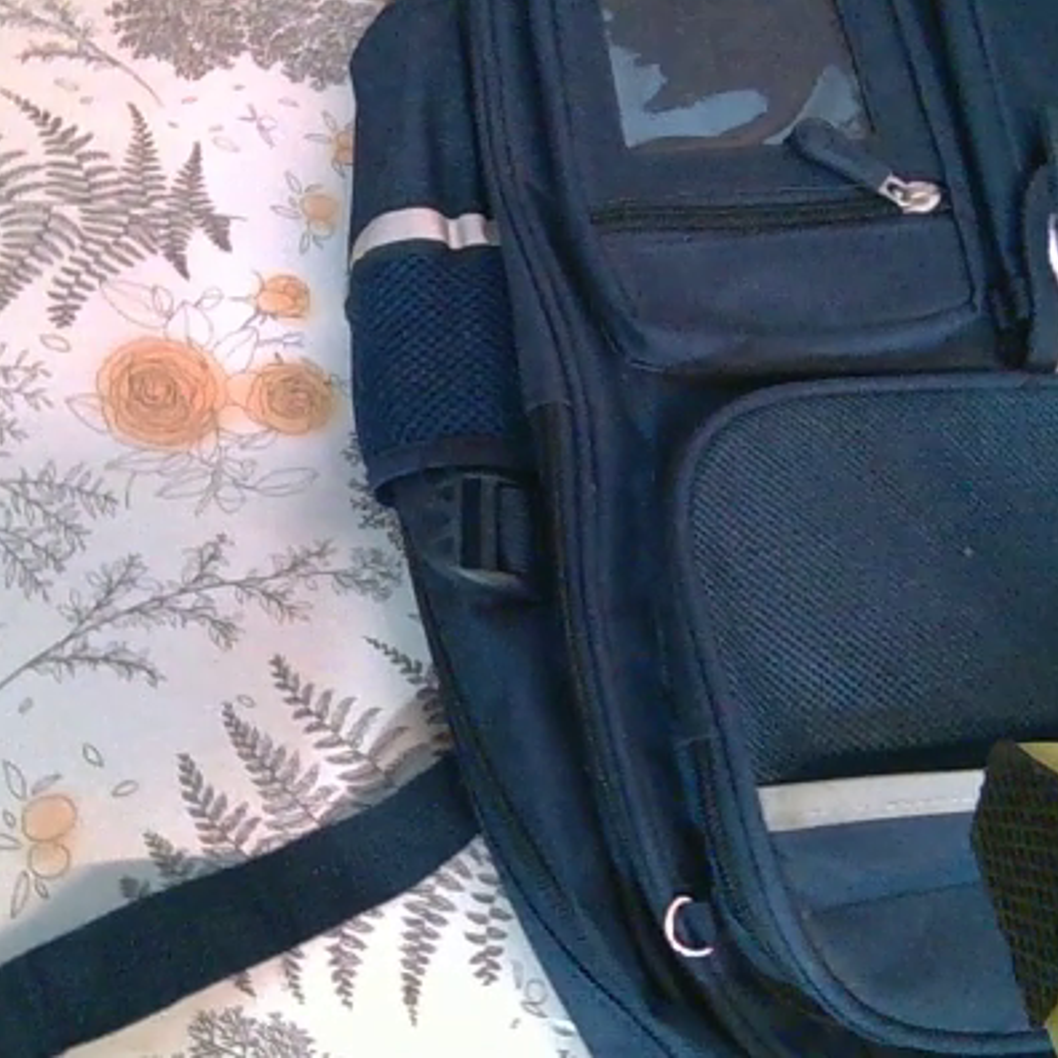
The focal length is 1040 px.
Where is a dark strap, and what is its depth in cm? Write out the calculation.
Position in the image: (126, 965)
Opposite edges: (203, 878), (245, 968)
Apparent size = √((245 - 203)² + (968 - 878)²) = 99 px
Actual size ≈ 2.4 cm
Distance = focal length · actual size / apparent size = 1040 · 2.4 / 99 = 25.2 cm
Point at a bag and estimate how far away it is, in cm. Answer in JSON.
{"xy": [821, 303], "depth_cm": 28.5}
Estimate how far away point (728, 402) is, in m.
0.28
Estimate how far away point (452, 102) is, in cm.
32.2
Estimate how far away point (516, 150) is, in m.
0.30
